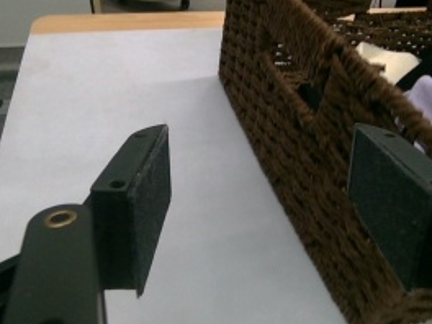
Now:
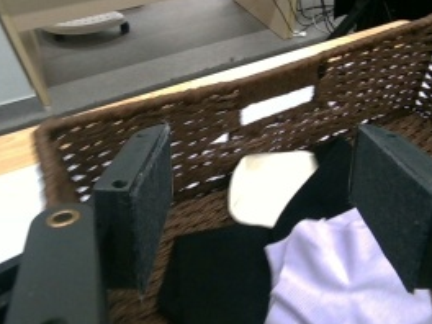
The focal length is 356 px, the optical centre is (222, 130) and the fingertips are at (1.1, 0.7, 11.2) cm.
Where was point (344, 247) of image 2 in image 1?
out of view
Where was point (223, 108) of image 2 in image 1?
out of view
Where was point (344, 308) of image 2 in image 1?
out of view
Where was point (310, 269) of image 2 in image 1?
out of view
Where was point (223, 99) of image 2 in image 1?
out of view
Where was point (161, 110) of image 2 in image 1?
out of view
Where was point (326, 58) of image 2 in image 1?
out of view
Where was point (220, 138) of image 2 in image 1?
[348, 16]
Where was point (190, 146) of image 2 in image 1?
[326, 14]
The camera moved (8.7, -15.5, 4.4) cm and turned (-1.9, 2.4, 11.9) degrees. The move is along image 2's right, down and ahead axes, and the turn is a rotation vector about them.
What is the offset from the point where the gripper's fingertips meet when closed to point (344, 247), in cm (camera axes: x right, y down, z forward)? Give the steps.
Same point in image 1: out of view, so can't triangulate
Depth ~ 24.5 cm
Right of the camera = (x - centre x) * depth / focal length = (344 - 222) * 24.5 / 356 = 8.4 cm
Down from the camera = (y - centre y) * depth / focal length = (247 - 130) * 24.5 / 356 = 8.1 cm
Offset = (right, down, depth) - fingertips = (8.4, 8.1, 24.5) - (1.1, 0.7, 11.2) = (7.3, 7.4, 13.3) cm
If I closed now, would that point be between the fingertips? no
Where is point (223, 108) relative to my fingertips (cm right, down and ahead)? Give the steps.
Same point in image 1: out of view, so can't triangulate
Depth ~ 29.2 cm
Right of the camera = (x - centre x) * depth / focal length = (223 - 222) * 29.2 / 356 = 0.1 cm
Down from the camera = (y - centre y) * depth / focal length = (108 - 130) * 29.2 / 356 = -1.8 cm
Offset = (right, down, depth) - fingertips = (0.1, -1.8, 29.2) - (1.1, 0.7, 11.2) = (-1.0, -2.5, 18.0) cm
If I closed now, would that point be between the fingertips? no
